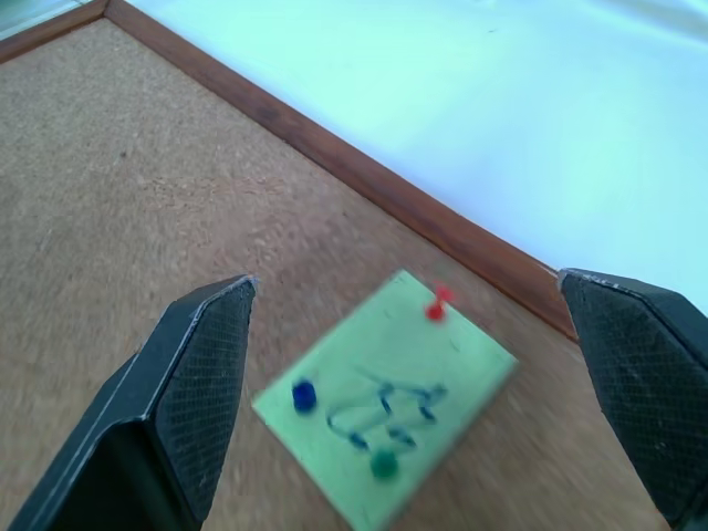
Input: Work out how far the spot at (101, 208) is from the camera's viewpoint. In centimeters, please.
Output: 18.9
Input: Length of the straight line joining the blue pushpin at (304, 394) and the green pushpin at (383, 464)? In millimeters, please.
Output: 33
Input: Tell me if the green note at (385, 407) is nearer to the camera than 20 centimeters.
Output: Yep
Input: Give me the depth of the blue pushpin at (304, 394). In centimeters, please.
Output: 14.7
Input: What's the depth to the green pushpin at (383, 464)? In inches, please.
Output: 5.4
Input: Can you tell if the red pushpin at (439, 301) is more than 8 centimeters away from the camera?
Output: Yep
